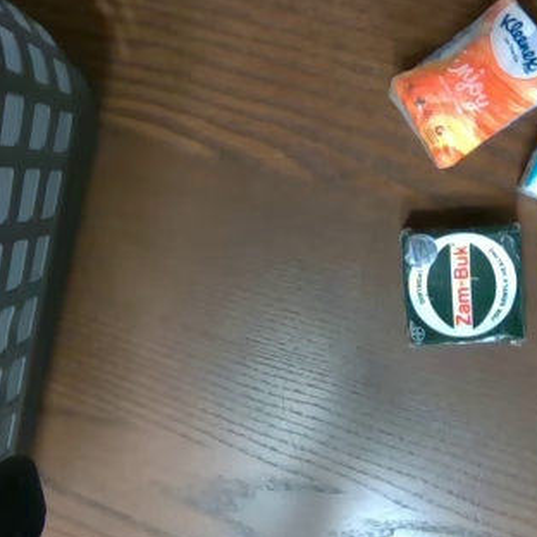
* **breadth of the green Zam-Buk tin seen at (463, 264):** 6 centimetres
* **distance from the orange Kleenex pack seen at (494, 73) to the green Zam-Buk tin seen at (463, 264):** 9 centimetres
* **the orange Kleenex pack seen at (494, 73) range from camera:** 27 centimetres
